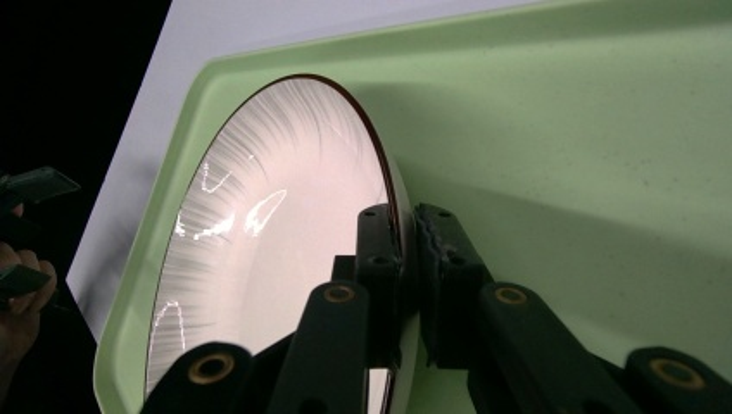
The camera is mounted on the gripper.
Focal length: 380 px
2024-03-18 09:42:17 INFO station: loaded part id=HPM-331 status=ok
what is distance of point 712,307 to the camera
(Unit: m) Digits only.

0.083

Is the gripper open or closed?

Nearly closed, gripping a rim

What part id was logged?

HPM-331

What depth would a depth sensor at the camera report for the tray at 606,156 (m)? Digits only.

0.103

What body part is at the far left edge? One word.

Hand

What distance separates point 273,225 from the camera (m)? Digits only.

0.204

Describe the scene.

A black gripper holds the rim of a shallow white dish with a brown edge and fine grey streaks. The dish is tilted up over a light green tray on a pale surface. The background at the left is dark, with part of a hand visible there.

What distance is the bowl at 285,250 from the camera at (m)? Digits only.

0.193

